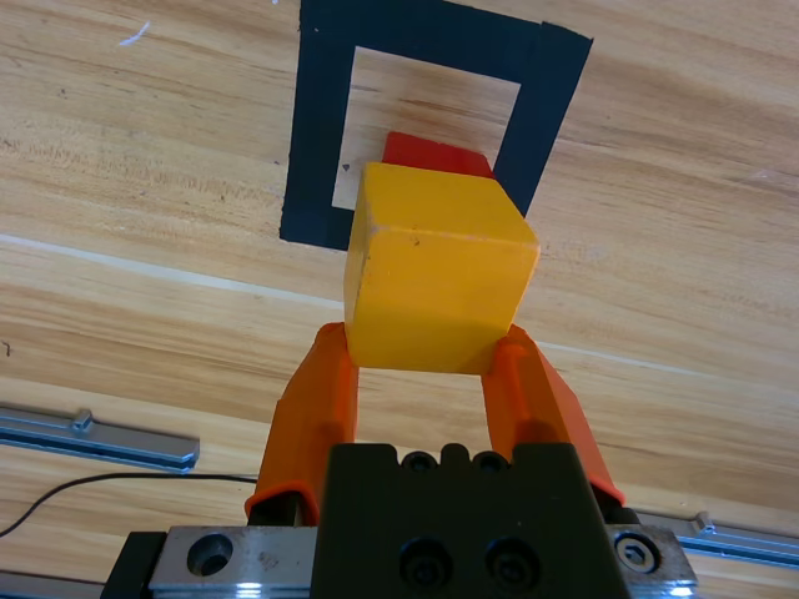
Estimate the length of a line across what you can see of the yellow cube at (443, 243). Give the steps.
True span: about 5.3 cm
Edge pixels: (426, 371), (454, 173)
Span in the image = sqrt((454 - 426)^2 + (371 - 173)^2) = 200 px
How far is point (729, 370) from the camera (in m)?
0.25
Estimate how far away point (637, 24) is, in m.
0.17
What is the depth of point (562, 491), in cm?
7.4
